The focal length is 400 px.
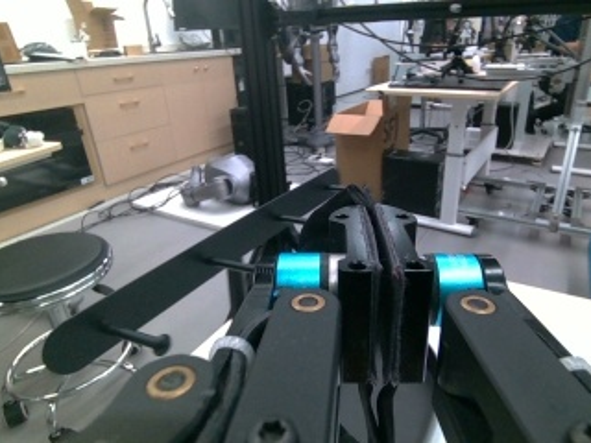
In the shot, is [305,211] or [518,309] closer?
[518,309]

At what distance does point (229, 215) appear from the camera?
2277 millimetres

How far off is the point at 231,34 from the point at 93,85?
1.462 m

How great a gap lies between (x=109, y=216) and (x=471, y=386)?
2.641 meters

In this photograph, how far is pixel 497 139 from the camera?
3124 millimetres

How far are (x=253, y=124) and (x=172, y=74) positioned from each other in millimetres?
1872

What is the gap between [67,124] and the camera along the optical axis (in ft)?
7.941

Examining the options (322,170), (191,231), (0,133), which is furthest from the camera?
(322,170)

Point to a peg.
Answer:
(137, 338)

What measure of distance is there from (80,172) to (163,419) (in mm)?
2804

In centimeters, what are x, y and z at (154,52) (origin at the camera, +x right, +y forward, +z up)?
(-108.1, 318.7, 130.4)

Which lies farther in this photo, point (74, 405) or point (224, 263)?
point (74, 405)

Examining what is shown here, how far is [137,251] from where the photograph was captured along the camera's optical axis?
2.034 metres

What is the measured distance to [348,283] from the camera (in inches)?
3.19

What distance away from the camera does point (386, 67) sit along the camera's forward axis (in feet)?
16.920

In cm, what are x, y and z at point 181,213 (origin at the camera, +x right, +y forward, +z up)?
(-64.3, 236.1, 4.7)

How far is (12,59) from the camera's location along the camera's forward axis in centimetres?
213.6

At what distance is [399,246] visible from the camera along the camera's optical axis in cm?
9.0
